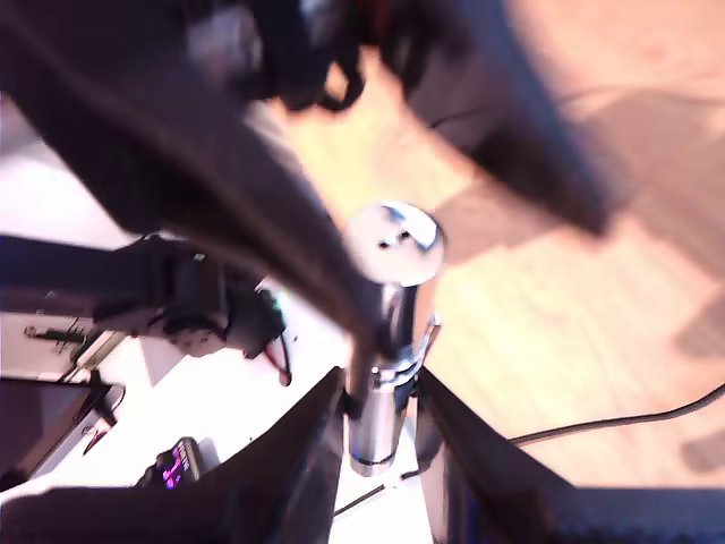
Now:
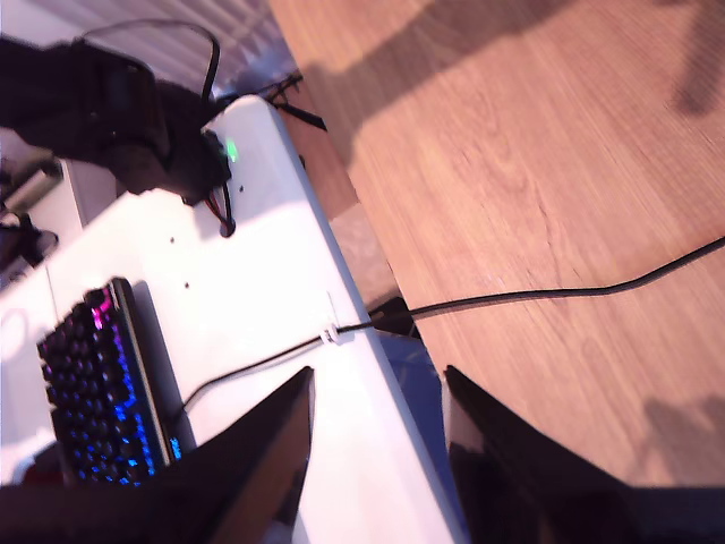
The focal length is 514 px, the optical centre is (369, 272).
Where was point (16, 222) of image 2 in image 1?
[87, 377]
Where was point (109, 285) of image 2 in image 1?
[178, 445]
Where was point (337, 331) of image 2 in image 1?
[401, 478]
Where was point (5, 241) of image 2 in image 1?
[77, 397]
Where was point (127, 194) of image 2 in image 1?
[191, 356]
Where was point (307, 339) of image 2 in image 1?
[373, 488]
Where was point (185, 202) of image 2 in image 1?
[245, 356]
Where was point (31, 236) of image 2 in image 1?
[101, 390]
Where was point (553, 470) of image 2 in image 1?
on the gripper
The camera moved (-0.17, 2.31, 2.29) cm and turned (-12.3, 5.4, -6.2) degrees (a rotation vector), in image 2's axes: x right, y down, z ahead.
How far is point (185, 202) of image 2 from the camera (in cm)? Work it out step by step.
Match in image 1: (245, 356)
Lens distortion: small
With the camera's turn undone = (245, 356) rotated by (12.3, -5.4, 6.2) degrees = (191, 229)
Disparity in y = 229 - 202 = 27 px
Pixels from centre = 229 - 272 = -43 px
Depth = (focal length × move down - pixels from centre × move ahead) / disparity = (514 × 2.31 - (-43) × 2.29) / 27 = (1187.34 - (-98.47)) / 27 = 1285.81 / 27 = 47.6 cm
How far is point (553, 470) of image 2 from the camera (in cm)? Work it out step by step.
Match in image 1: it moves with the camera, so can't triangulate
Depth ≈ 8.2 cm
